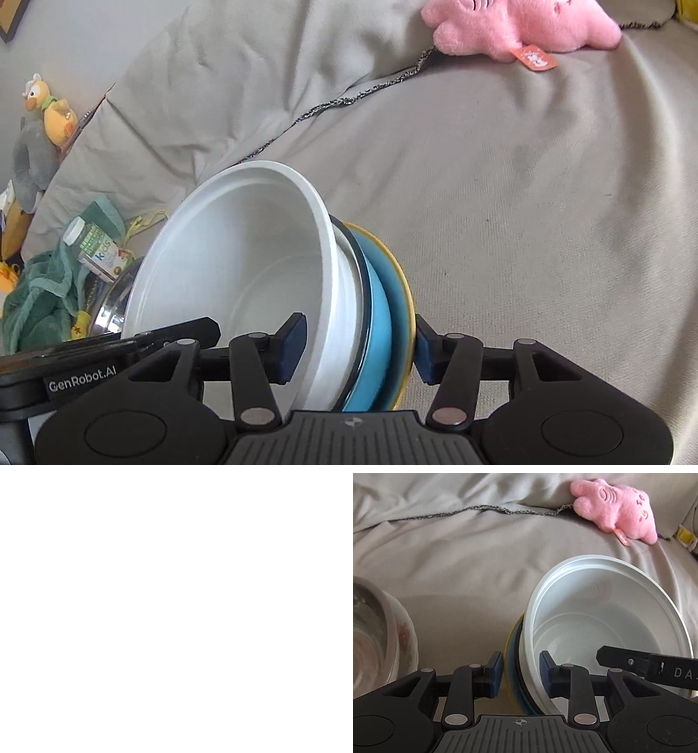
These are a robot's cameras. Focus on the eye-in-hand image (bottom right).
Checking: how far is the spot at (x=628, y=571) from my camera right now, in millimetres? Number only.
156
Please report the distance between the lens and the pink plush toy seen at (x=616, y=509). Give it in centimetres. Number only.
42.1
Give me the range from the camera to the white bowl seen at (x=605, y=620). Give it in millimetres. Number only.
180
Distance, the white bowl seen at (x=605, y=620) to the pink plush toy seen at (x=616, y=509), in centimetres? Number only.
36.4
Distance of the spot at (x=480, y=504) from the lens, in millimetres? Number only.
406
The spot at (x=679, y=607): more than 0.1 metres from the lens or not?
yep
